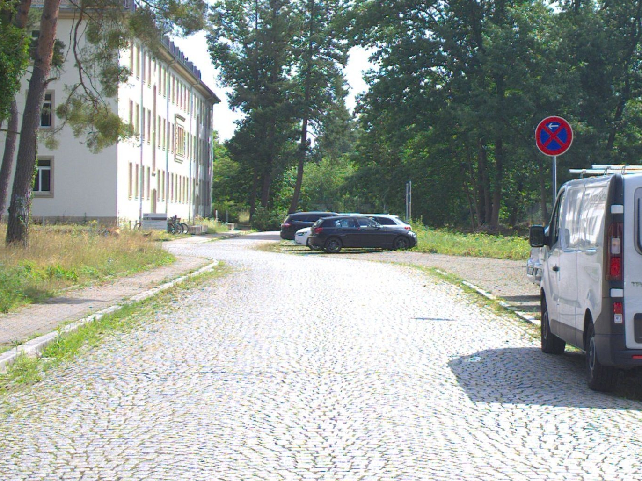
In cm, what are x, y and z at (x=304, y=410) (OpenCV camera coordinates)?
(-12, 122, 1162)

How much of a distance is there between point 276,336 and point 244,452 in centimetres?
860

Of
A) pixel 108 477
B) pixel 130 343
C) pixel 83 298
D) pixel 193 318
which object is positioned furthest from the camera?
pixel 83 298

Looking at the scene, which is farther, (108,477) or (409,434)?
(409,434)

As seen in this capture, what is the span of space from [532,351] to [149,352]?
4031mm

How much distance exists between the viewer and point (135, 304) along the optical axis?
23.9 metres

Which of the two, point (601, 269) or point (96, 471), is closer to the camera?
point (96, 471)

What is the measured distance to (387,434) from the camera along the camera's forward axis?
10444mm

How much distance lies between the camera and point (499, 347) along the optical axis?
17468 millimetres

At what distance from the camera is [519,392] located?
511 inches

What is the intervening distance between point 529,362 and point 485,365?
0.97 meters

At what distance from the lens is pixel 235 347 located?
16887mm

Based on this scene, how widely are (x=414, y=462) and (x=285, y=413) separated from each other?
7.69 ft

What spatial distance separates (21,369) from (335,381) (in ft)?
11.9

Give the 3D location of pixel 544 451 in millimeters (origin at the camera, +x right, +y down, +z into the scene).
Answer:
(1392, 1308, 9957)

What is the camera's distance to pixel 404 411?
38.3 feet

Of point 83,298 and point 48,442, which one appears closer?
point 48,442

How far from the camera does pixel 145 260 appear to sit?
123 ft

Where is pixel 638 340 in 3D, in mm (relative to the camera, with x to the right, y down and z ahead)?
(2647, 825, 13302)

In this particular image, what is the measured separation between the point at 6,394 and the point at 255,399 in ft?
7.21

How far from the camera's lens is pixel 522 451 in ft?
32.3

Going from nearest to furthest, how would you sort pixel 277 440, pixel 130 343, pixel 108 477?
pixel 108 477 → pixel 277 440 → pixel 130 343

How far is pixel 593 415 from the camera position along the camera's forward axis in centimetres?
1181
